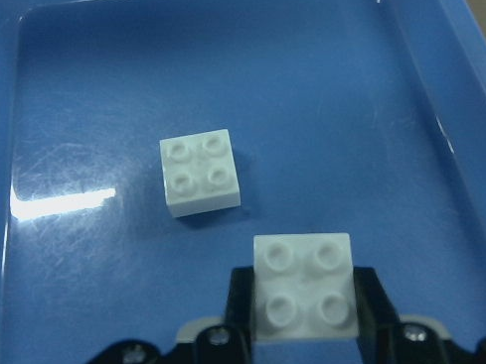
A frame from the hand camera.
How wide do my fingers need to spread to hold the block near (198, 162)? Answer in a sentence.

Measured across, the block near (198, 162) comes to 3.2 centimetres.

distance camera the tray near (317, 35)
Answer in a sentence.

The camera is separated from the tray near (317, 35) by 26.5 centimetres.

From this vantage point, how far off is the block near (198, 162)? Answer in a sentence.

The block near (198, 162) has a depth from the camera of 20.6 centimetres.

Checking: how far is the block near (198, 162) from the tray near (317, 35)? Answer in a sentence.

Measured in 3D, the distance from the block near (198, 162) to the tray near (317, 35) is 10.8 centimetres.

